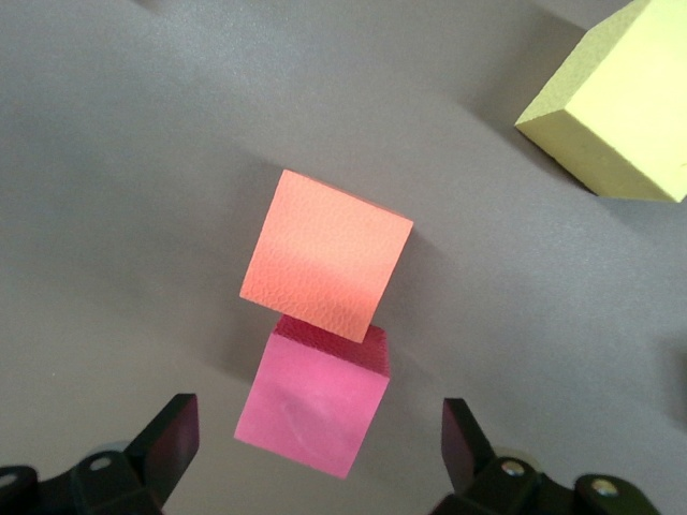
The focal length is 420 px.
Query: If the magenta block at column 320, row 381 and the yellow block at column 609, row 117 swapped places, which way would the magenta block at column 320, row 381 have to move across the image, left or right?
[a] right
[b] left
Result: a
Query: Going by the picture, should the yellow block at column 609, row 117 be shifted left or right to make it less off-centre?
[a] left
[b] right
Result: a
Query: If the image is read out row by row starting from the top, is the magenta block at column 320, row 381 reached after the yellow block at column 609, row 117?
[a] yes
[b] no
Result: a
